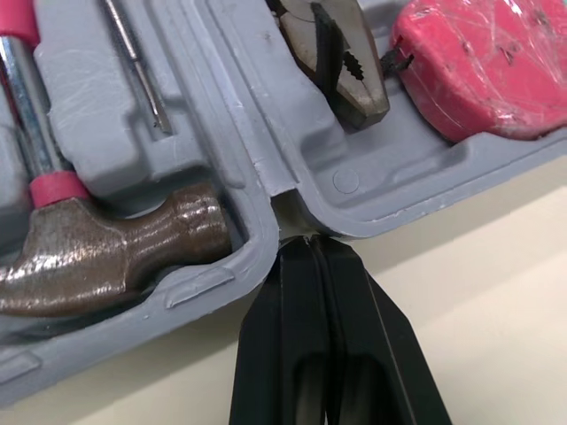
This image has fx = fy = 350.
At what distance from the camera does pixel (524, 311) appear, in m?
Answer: Depth: 0.100m.
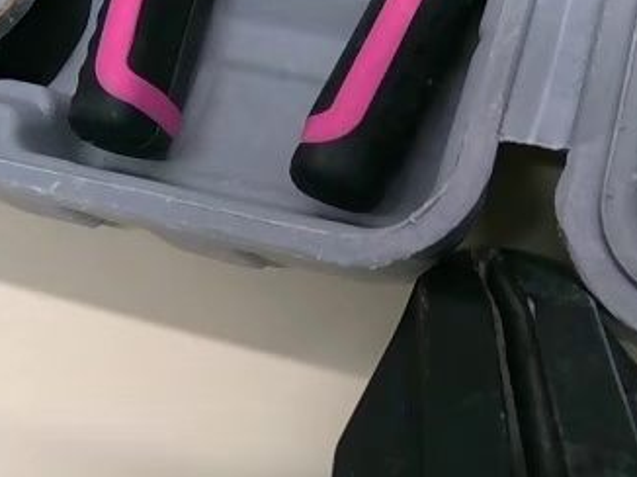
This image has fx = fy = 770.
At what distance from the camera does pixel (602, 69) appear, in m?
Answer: Depth: 0.082m.
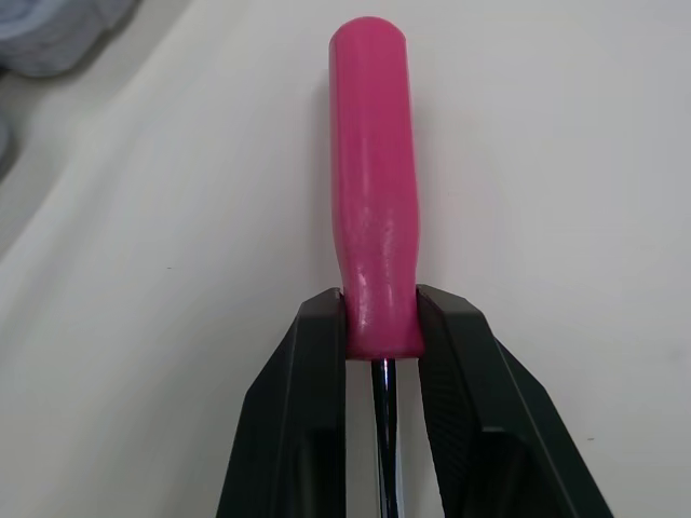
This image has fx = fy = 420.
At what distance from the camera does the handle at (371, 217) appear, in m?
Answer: Depth: 0.095m.
